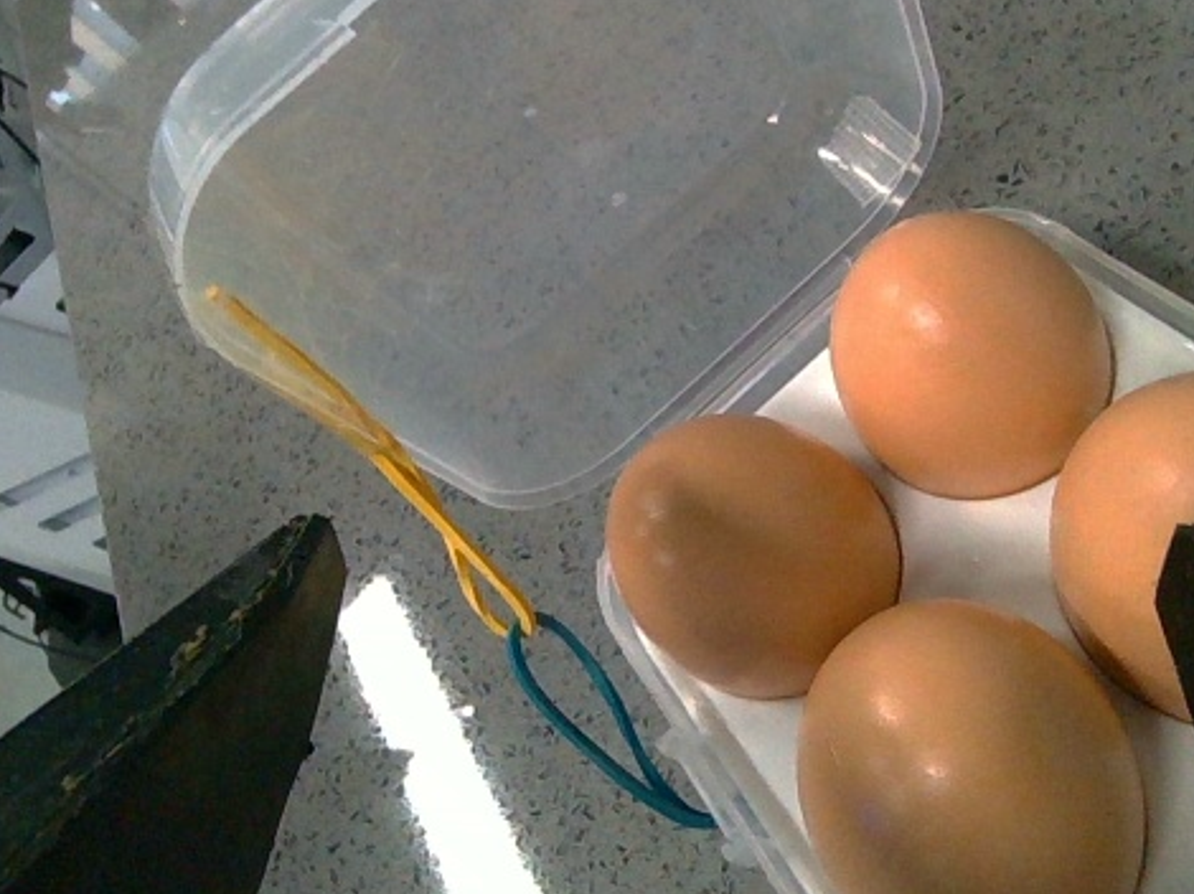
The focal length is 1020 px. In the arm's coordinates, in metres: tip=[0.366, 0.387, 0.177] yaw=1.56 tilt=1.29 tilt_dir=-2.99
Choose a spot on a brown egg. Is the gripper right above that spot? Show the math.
Brown egg: at (727, 565)
Going straight down, the gripper lands at: (861, 690)
Offset right in the picture ≈ -0.018 m
Offset up in the picture ≈ 0.022 m
Picture right, in the arm's axes = (cos(yaw), sin(yaw)) = (cos(1.56), sin(1.56)) = (0.011, 1.000)
Picture up, in the arm's axes = (-sin(yaw), cos(yaw)) = (-1.000, 0.011)
Move = offset right · picture right + offset up · picture up = -0.018 · (0.011, 1.000) + 0.022 · (-1.000, 0.011) = (-0.022, -0.018) m
New position = tip + move = (0.366, 0.387) + (-0.022, -0.018) = (0.344, 0.369) m
Length of the move = √((-0.022)² + (-0.018)²) = 0.028 m
Lined up (within 0.02 m)? 0.028 ≥ 0.02, so no
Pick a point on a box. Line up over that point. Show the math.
Box: at (704, 125)
Going straight down, the gripper lands at: (861, 690)
Offset right in the picture ≈ -0.035 m
Offset up in the picture ≈ 0.179 m
Picture right, in the arm's axes = (cos(yaw), sin(yaw)) = (cos(1.56), sin(1.56)) = (0.011, 1.000)
Picture up, in the arm's axes = (-sin(yaw), cos(yaw)) = (-1.000, 0.011)
Move = offset right · picture right + offset up · picture up = -0.035 · (0.011, 1.000) + 0.179 · (-1.000, 0.011) = (-0.179, -0.033) m
New position = tip + move = (0.366, 0.387) + (-0.179, -0.033) = (0.187, 0.354) m
Length of the move = √((-0.179)² + (-0.033)²) = 0.182 m
Lined up already (within 0.02 m)? 0.182 ≥ 0.02, so no
